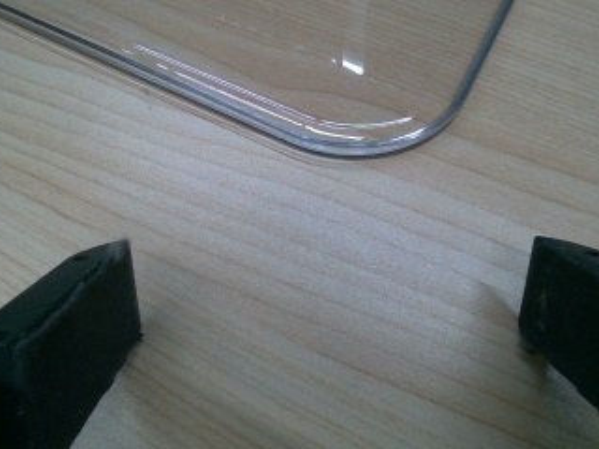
Q1. How far is pixel (x=498, y=296) from me, looking through this camera?
Options: 3.8 cm | 10.6 cm | 17.6 cm | 6.4 cm
A1. 10.6 cm

Q2. camera to pixel (x=173, y=240) distance pls
Options: 21.9 cm | 11.2 cm
A2. 11.2 cm

Q3. Is pixel (x=218, y=19) more remote from the camera than pixel (x=219, y=246)?
Options: Yes | No
A3. Yes

Q4. Range to pixel (x=352, y=184)?
Options: 12.0 cm | 23.8 cm
A4. 12.0 cm

Q5. Camera-to-pixel (x=558, y=427) range?
Options: 9.3 cm | 18.3 cm
A5. 9.3 cm

Q6. Checking: how far is pixel (x=349, y=388) from pixel (x=173, y=240)?
Options: 6.0 cm | 3.6 cm | 2.2 cm | 9.9 cm
A6. 6.0 cm

Q7. Pixel (x=349, y=388): more than 23 cm from the lens or not?
Options: No | Yes
A7. No

Q8. how far apart pixel (x=498, y=296) and pixel (x=558, y=427)
Options: 3.1 cm | 4.8 cm
A8. 3.1 cm

